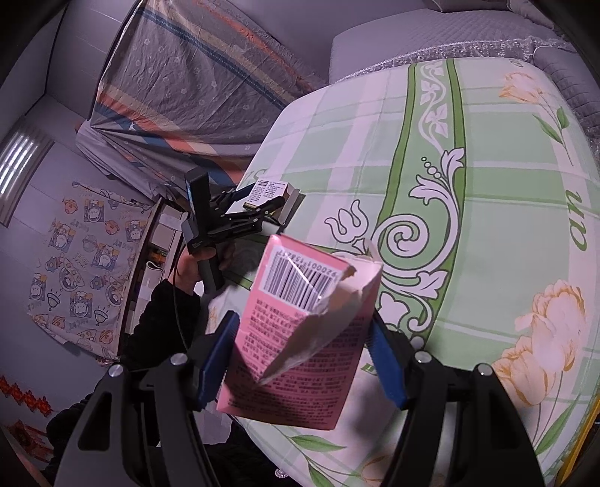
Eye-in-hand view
Based on this photo, what's the distance between point column 288, row 437 and the torn pink carton near column 300, row 336, in cm?
21.8
From the camera, how far is the torn pink carton near column 300, row 336, in cm?
8.4
Report the depth value at point column 355, row 243. Measure in cm.
26.9
Estimate the distance that separates point column 467, row 127 and point column 144, row 221. Measure in cm.
278.1
the depth at point column 195, row 250, in cm?
32.7
Which sits closer to the camera, point column 320, row 88 or point column 288, row 437, in this frame?
point column 288, row 437
